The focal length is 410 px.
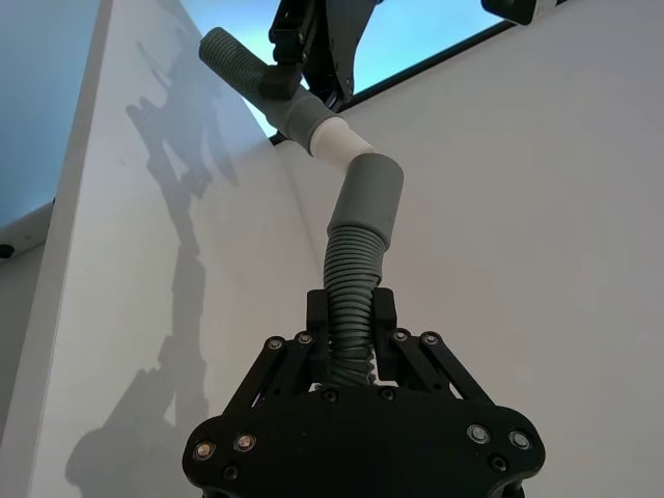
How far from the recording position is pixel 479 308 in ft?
2.679

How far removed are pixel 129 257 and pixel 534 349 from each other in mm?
710

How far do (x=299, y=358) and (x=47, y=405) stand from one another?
4.13 inches

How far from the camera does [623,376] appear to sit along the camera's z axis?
26.23 inches

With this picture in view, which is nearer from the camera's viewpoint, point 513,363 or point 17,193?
point 513,363

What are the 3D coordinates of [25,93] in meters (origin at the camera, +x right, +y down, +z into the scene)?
(-0.807, -0.405, 1.055)

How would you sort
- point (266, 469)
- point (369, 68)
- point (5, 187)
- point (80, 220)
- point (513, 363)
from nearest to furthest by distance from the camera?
point (266, 469)
point (80, 220)
point (513, 363)
point (5, 187)
point (369, 68)

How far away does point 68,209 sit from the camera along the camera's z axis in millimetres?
242

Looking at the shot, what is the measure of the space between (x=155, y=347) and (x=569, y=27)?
5.411 ft

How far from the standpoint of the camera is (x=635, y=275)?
0.764m

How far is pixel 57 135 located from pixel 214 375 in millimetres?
1190

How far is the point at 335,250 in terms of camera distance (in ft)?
0.599

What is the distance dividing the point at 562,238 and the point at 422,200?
35.7 centimetres

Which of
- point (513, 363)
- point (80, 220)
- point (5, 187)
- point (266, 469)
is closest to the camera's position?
point (266, 469)

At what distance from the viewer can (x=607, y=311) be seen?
738 millimetres

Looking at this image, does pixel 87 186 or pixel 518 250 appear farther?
pixel 518 250

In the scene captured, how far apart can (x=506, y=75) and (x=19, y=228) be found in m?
1.583

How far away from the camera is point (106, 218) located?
0.261 meters

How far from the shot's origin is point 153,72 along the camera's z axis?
48.4 cm

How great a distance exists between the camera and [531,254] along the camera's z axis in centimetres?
86.1

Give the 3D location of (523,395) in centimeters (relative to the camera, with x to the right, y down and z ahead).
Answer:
(32.1, 25.0, 68.7)

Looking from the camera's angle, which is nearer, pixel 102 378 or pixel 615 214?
pixel 102 378

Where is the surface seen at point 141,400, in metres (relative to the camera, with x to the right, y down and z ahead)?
(-0.096, 0.076, 0.201)
